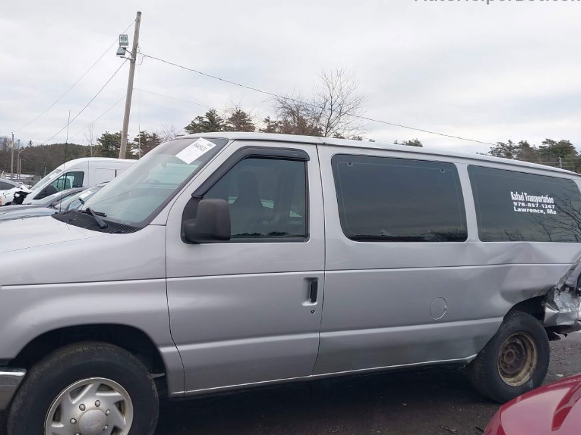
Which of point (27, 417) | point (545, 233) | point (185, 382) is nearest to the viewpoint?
point (27, 417)

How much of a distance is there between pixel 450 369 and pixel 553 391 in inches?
131

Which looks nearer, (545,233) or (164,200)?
(164,200)

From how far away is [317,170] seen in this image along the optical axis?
3910 mm

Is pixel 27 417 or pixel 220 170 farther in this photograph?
pixel 220 170

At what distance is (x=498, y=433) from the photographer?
93.1 inches

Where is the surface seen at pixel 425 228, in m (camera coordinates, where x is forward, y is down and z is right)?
(4.33, 0.08, 1.06)

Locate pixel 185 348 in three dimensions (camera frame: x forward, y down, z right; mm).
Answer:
(3318, 801, -646)

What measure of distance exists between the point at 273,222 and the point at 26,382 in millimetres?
1753

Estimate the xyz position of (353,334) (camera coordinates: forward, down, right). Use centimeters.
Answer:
(393, 83, 45)

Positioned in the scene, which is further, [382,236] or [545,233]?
[545,233]

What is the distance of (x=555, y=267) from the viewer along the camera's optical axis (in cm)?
505

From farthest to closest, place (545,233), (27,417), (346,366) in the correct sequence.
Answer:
(545,233), (346,366), (27,417)

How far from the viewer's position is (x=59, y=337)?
3107 mm

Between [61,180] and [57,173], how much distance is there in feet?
0.76

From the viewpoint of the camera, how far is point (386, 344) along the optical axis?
4105 mm

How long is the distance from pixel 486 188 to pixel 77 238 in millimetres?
3450

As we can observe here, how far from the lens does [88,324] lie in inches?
119

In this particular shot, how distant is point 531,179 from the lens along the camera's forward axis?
17.1 feet

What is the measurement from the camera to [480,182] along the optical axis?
4830 mm

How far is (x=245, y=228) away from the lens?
3.57 metres

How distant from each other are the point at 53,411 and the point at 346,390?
2741 millimetres

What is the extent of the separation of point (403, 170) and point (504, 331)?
172 centimetres
